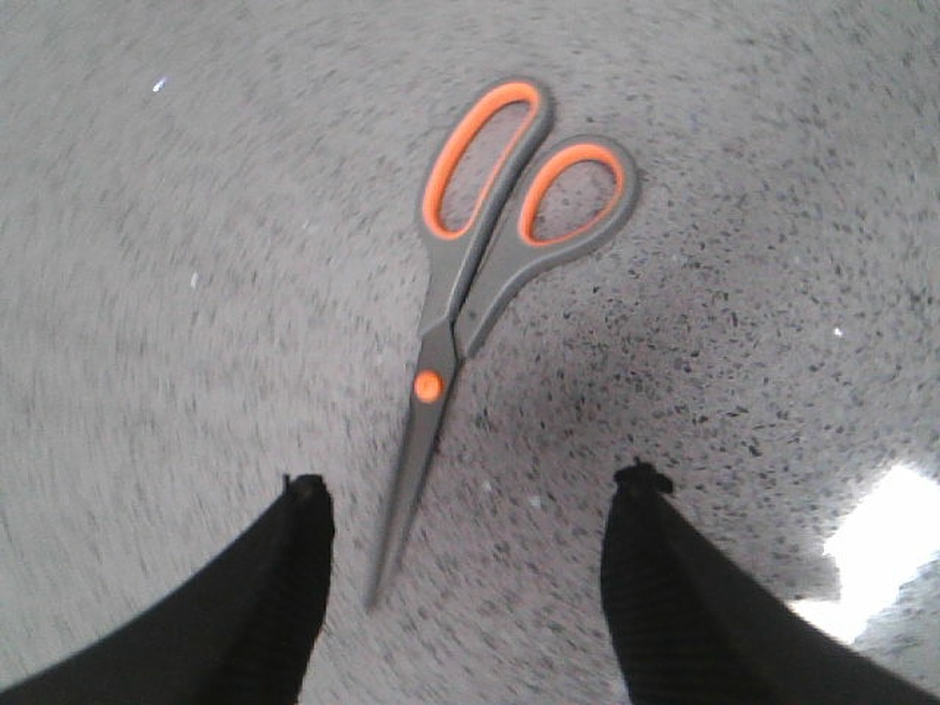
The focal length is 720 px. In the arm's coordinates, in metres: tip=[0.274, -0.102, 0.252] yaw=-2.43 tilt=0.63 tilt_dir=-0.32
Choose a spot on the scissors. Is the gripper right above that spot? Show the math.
Scissors: at (472, 290)
Where the gripper would land: (600, 492)
Gap right in the image ≈ -0.047 m
Gap up in the image ≈ 0.071 m
Image right, in the arm's axes = (cos(yaw), sin(yaw)) = (cos(-2.43), sin(-2.43)) = (-0.757, -0.653)
Image up, in the arm's axes = (-sin(yaw), cos(yaw)) = (0.653, -0.757)
Move = gap right · image right + gap up · image up = -0.047 · (-0.757, -0.653) + 0.071 · (0.653, -0.757) = (0.082, -0.023) m
Target = tip + move = (0.274, -0.102) + (0.082, -0.023) = (0.356, -0.125) m
Length of the move = √(0.082² + (-0.023)²) = 0.085 m
Lined up (within 0.02 m)? 0.085 ≥ 0.02, so no
